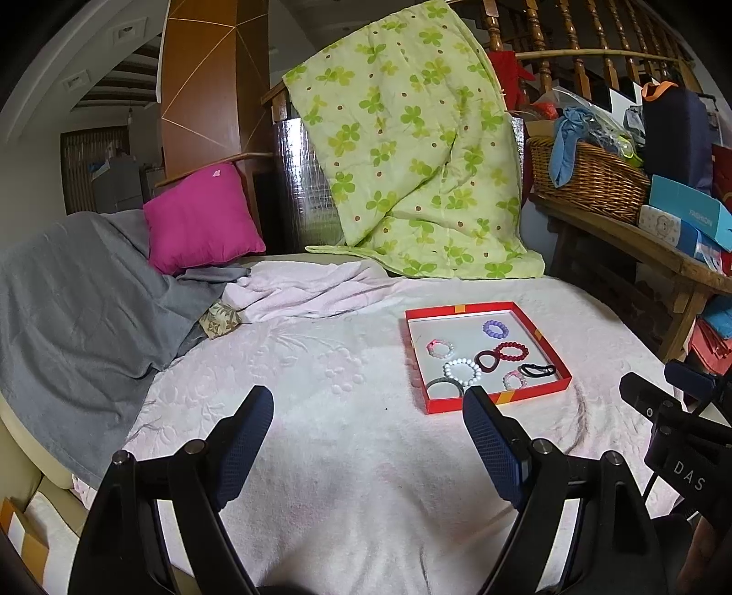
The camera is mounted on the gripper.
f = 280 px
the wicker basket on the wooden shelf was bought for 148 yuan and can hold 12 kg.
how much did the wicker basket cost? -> the wicker basket cost 148 yuan.
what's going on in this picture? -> black robot grippers are over a white-covered surface with a shallow box of bracelets on it, in a cluttered room with draped cloths, a pillow and a wicker basket.
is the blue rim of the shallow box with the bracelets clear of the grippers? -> the rim is red, not blue
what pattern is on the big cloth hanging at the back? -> it has green clover-like leaves and small reddish dots on a light green background.
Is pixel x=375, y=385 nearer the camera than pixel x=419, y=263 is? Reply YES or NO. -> YES.
